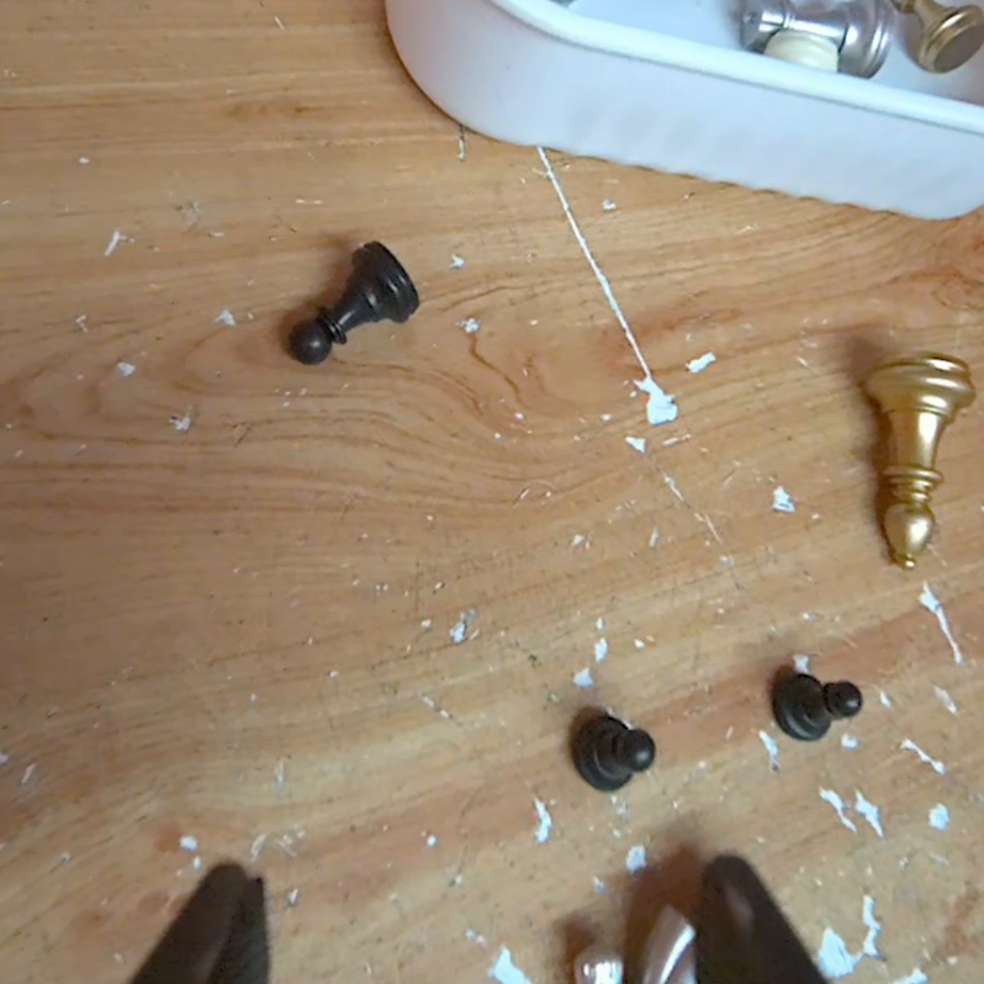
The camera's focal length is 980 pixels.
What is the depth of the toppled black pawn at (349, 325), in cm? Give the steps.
Physical size ≈ 3.0 cm
Edge pixels: (321, 361), (400, 263)
Size in pixels = sqrt((400 - 321)^2 + (361 - 263)^2) = 126 px
Distance from the camera = focal length * physical size / size in pixels = 980 * 3.0 / 126 = 23.3 cm
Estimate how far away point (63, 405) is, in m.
0.225
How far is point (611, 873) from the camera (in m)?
0.224
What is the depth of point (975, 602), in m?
0.286
